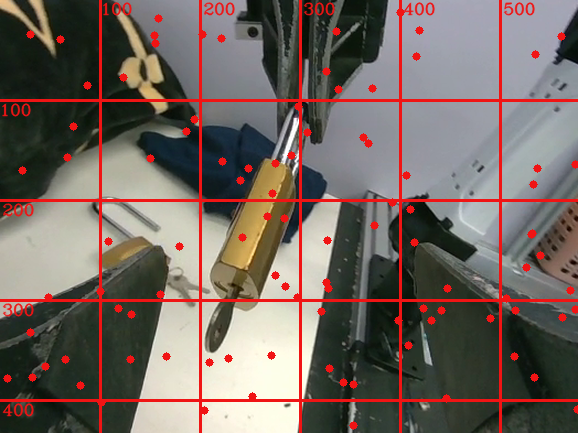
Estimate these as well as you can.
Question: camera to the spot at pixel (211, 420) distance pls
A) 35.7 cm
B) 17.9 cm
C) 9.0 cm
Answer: A) 35.7 cm

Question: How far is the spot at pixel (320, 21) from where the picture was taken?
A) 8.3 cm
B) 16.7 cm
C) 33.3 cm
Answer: B) 16.7 cm

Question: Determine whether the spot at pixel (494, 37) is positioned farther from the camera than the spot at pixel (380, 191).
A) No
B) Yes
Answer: A) No

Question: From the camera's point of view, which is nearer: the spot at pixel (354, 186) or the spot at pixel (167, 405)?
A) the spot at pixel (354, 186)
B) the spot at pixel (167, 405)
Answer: B) the spot at pixel (167, 405)

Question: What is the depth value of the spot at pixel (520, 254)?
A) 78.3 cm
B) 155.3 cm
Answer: A) 78.3 cm

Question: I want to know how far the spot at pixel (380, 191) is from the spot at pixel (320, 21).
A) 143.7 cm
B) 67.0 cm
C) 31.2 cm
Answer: B) 67.0 cm

